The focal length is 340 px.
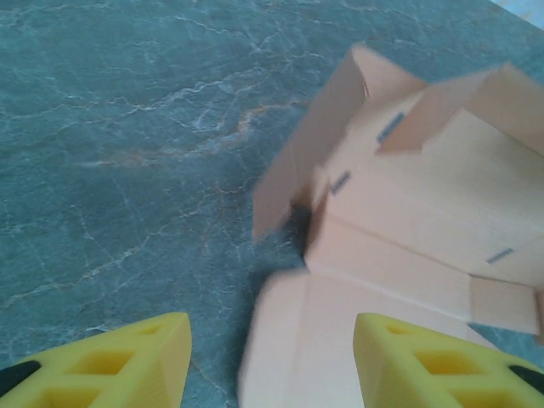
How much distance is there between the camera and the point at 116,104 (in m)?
0.183

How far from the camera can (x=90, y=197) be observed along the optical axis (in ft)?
0.534

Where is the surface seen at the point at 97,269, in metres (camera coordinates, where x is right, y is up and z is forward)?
(-0.080, -0.030, 0.155)

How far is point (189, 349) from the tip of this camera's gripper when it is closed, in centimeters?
2.5

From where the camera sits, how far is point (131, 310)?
0.156m

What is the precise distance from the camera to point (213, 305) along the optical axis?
0.175 meters

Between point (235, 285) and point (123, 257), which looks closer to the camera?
point (123, 257)

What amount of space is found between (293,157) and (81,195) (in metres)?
0.106

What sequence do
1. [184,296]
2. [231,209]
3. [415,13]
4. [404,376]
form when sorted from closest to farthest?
1. [404,376]
2. [184,296]
3. [231,209]
4. [415,13]

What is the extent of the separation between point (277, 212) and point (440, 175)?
97 mm

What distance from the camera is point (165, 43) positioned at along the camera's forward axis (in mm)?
209

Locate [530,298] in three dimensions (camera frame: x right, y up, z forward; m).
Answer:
(0.208, -0.074, 0.262)

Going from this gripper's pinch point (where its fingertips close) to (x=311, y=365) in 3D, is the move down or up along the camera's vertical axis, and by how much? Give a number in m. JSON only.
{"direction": "down", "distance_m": 0.056}

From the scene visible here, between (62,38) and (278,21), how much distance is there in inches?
6.15

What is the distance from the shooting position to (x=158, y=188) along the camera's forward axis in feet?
0.590

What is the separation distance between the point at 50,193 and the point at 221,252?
88 mm

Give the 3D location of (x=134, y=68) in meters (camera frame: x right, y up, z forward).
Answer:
(-0.078, 0.080, 0.194)

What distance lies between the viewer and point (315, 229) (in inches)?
8.43

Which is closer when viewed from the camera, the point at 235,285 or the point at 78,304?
the point at 78,304

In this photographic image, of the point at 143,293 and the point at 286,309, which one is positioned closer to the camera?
the point at 143,293

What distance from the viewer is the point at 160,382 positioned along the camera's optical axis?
7.1cm

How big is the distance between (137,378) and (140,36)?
0.665 feet

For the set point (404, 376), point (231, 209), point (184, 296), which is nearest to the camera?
point (404, 376)

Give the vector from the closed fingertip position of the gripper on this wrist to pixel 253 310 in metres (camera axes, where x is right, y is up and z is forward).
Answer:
(-0.009, -0.024, 0.090)

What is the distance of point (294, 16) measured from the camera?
0.900ft

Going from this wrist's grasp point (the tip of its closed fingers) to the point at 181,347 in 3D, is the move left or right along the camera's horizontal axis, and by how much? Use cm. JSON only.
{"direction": "left", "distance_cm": 2.4}

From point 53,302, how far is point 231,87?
0.523 feet
